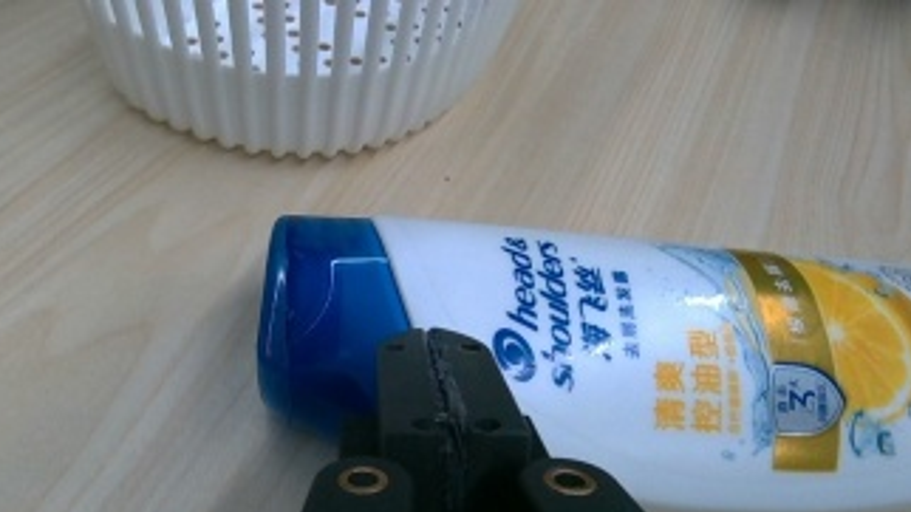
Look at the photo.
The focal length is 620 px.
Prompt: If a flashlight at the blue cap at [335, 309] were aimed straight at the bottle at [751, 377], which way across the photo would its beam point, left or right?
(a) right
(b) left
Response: (a)

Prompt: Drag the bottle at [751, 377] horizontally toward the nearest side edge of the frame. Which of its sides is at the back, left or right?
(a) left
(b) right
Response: (a)

